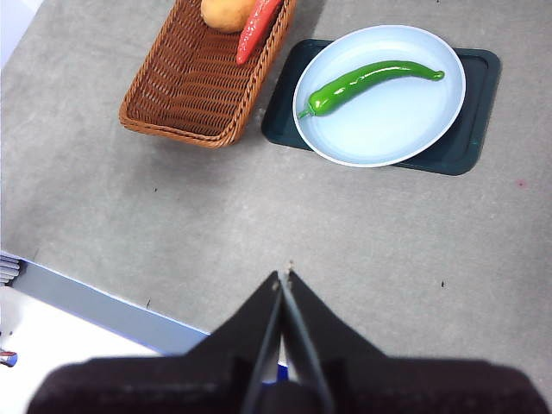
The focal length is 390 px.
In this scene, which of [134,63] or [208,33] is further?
[134,63]

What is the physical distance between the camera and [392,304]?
0.401 metres

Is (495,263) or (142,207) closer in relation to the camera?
(495,263)

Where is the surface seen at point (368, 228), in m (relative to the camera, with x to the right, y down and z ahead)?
(0.096, 0.025, 0.435)

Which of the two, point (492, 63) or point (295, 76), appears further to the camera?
point (295, 76)

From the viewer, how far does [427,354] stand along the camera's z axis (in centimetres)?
37.5

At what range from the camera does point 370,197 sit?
0.446m

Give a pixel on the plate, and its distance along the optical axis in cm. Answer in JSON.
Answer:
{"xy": [405, 128], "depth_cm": 45.5}

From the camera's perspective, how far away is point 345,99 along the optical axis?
18.95 inches

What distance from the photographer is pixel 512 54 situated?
45.0 centimetres

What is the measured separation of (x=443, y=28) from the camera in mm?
491

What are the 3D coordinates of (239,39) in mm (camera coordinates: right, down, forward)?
(-64, -247, 578)

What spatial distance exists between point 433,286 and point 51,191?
571mm

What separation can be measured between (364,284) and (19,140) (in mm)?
642

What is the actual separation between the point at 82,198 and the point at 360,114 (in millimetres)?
425

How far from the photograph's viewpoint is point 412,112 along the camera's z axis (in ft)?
1.505

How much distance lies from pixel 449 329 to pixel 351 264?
0.371 ft

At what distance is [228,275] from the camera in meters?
0.470
